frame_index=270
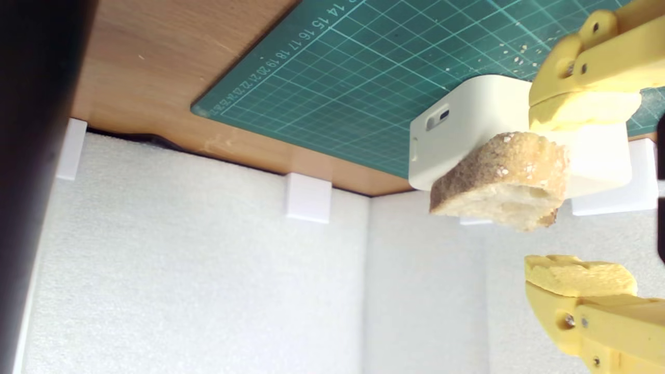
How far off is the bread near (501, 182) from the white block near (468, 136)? Roughly 2 inches in a straight line.
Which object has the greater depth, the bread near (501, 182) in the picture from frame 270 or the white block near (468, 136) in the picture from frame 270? Farther: the white block
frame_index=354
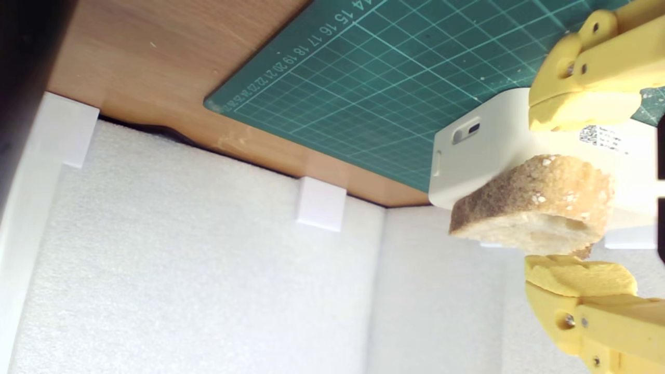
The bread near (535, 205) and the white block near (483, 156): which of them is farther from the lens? The white block is the farther one.
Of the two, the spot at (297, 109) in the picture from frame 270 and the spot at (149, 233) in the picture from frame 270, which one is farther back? Looks like the spot at (149, 233) in the picture from frame 270.
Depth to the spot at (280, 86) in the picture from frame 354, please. That's 12 inches.
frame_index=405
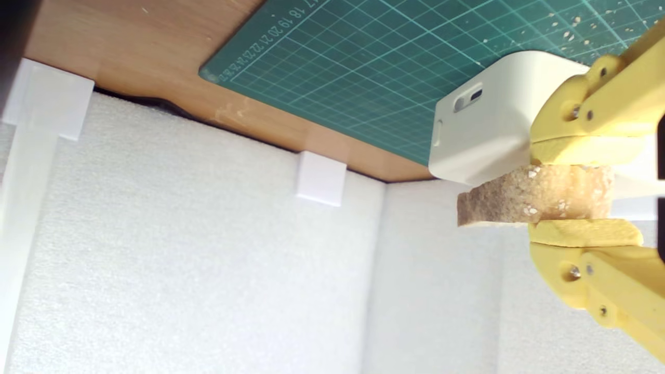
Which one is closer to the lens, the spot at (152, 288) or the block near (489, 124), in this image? The block near (489, 124), I think.
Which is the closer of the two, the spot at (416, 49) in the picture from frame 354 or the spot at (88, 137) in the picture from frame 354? Pretty sure it's the spot at (416, 49) in the picture from frame 354.
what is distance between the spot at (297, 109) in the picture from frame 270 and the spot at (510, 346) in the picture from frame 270 Somewhere around 14 inches.
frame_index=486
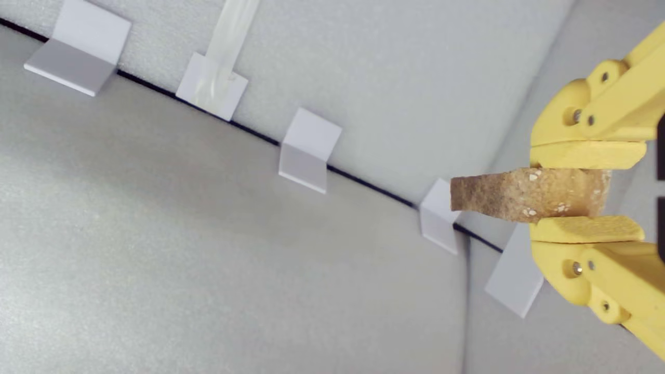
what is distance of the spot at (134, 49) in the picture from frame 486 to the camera Depth: 17 inches.
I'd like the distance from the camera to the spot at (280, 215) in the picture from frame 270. 22 inches, roughly.
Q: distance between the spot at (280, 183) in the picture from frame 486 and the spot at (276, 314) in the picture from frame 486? My estimate is 6 inches.
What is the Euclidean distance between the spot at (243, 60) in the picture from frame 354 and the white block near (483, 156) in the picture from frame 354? About 7 inches, straight-line.
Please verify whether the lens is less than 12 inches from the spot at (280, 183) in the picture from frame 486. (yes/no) no
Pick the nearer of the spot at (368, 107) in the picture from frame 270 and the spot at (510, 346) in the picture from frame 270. Looks like the spot at (368, 107) in the picture from frame 270.
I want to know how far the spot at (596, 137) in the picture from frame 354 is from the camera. About 9 inches from the camera.
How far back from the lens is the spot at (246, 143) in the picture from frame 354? Roughly 18 inches from the viewpoint.
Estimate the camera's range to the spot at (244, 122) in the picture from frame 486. Estimated at 20 inches.
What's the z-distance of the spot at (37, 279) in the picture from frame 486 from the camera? The depth is 13 inches.
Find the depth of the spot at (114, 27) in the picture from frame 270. Looks like 10 inches.
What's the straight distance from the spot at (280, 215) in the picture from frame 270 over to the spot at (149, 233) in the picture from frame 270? I get 7 inches.
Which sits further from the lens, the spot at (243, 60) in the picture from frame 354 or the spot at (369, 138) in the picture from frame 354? That's the spot at (369, 138) in the picture from frame 354.
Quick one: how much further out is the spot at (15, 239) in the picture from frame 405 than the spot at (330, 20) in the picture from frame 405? Looks like 5 inches.
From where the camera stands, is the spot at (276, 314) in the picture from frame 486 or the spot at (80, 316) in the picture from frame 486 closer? The spot at (80, 316) in the picture from frame 486 is in front.
